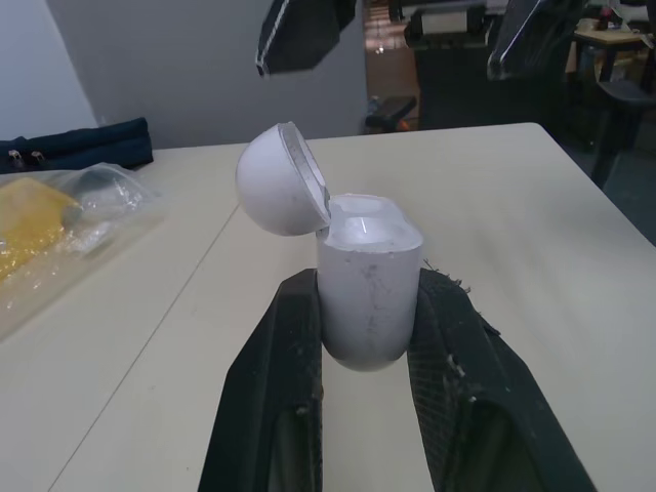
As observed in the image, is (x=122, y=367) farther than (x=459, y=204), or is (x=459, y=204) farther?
(x=459, y=204)

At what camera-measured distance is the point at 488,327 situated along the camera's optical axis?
0.07 metres

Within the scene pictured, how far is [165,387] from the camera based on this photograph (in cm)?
26.1

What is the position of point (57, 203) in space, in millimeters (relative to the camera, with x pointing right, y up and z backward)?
(-302, 50, -438)

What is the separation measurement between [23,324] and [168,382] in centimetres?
16.8

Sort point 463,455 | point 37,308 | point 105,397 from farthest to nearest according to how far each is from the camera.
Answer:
point 37,308, point 105,397, point 463,455

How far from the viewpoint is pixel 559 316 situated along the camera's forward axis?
27.5 cm

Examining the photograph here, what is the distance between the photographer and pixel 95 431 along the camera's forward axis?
9.36 inches

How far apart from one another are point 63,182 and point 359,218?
0.51m

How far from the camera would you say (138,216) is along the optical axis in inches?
18.91

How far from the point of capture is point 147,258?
40.3 cm

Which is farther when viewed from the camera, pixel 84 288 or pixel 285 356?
pixel 84 288

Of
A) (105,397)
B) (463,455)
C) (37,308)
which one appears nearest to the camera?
(463,455)

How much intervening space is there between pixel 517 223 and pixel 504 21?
0.31 m

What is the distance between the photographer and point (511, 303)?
0.953 ft

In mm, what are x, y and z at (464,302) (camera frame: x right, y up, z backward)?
(25, -10, -75)

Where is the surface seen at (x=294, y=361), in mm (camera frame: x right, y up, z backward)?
(-6, -18, -64)

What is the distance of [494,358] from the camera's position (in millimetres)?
64

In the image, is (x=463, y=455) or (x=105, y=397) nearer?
(x=463, y=455)

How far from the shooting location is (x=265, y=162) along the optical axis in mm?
74

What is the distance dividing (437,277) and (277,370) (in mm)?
39

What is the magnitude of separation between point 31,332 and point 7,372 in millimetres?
44
